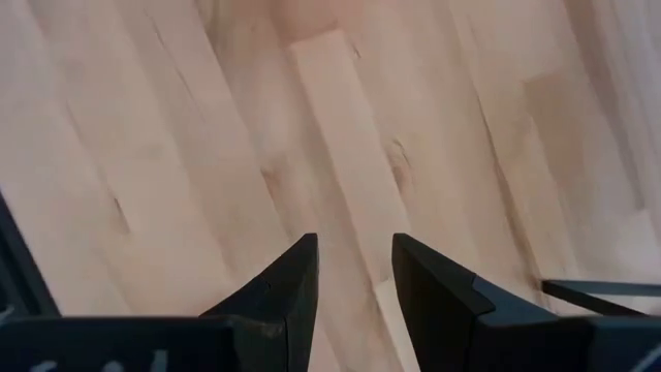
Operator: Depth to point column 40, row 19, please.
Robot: ~20.2cm
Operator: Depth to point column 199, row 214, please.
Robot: ~22.4cm
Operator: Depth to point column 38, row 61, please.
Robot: ~20.2cm
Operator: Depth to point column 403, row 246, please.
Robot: ~9.2cm
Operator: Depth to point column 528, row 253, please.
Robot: ~28.7cm
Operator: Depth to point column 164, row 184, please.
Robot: ~21.9cm
